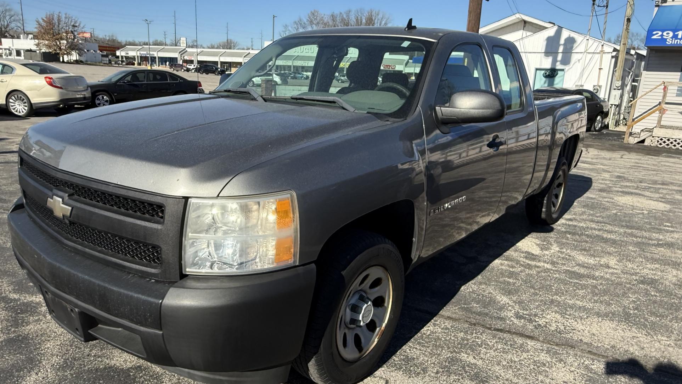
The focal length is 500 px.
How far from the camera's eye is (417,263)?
308 centimetres

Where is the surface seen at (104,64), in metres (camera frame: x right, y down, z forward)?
(-36.86, -19.86, 78.25)

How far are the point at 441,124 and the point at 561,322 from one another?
1681mm

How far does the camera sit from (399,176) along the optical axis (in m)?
2.57

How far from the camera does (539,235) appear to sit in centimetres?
550

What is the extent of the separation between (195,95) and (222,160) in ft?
5.92

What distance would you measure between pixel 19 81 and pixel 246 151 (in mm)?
14708

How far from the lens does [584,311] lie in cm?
368

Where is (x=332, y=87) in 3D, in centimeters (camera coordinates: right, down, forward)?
(-6, -68, 327)

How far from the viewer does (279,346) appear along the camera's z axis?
206 cm

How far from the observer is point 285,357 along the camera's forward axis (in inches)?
83.1

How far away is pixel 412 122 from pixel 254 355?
1510mm

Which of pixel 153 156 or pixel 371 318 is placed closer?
pixel 153 156

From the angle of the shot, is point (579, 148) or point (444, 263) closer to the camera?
point (444, 263)

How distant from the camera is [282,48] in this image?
12.7ft

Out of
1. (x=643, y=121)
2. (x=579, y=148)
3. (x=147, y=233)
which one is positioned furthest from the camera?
(x=643, y=121)

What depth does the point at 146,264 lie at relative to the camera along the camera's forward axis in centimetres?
203

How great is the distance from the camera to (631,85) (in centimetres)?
2337

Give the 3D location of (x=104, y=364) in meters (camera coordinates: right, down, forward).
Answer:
(-1.29, 0.94, 2.73)

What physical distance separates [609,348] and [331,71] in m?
2.53

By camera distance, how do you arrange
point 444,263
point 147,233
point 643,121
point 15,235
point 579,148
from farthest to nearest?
1. point 643,121
2. point 579,148
3. point 444,263
4. point 15,235
5. point 147,233

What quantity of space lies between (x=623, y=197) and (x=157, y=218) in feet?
24.5

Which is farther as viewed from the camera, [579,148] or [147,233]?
[579,148]
